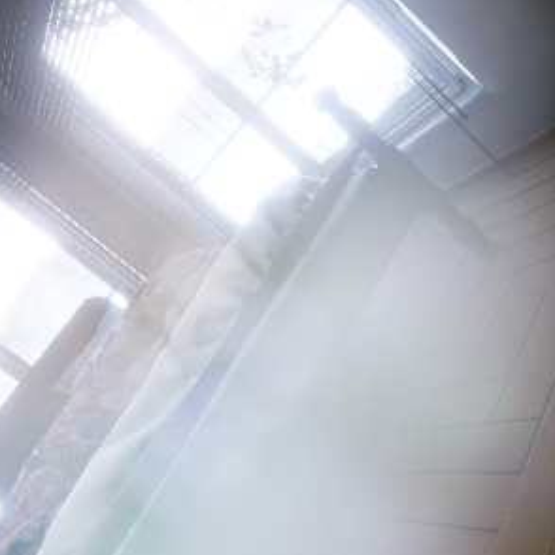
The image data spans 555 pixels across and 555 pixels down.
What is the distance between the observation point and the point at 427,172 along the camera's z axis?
288 centimetres

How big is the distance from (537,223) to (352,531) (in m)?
1.12

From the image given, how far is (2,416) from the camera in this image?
10.9ft

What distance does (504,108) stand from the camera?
2496 millimetres

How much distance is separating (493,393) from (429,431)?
0.66 feet

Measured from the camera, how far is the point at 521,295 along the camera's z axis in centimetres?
183

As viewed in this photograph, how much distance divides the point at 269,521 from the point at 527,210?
1.34m

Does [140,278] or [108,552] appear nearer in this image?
[108,552]

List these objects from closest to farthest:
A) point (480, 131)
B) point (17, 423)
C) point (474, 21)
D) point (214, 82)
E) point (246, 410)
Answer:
point (246, 410) < point (474, 21) < point (480, 131) < point (214, 82) < point (17, 423)

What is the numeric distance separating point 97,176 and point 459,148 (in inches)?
97.4

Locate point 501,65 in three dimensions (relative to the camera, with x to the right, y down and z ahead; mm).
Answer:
(762, -722, 2383)

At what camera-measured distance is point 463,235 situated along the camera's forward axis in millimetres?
2158

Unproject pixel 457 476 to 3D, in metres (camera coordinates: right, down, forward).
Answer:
(0.42, 0.49, 1.47)

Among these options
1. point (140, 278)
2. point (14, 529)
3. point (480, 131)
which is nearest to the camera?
point (14, 529)

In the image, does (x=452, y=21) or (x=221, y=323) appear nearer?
(x=221, y=323)

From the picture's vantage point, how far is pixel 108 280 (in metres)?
4.02

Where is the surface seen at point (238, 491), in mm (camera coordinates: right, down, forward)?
(-105, 566, 1523)

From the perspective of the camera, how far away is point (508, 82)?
2.42 metres

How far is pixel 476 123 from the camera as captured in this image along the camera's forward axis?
259 centimetres

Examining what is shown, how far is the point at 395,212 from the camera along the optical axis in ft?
6.79

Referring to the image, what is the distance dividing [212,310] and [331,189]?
51cm

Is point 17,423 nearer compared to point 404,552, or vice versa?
point 404,552

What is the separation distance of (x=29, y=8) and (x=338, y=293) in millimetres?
2197
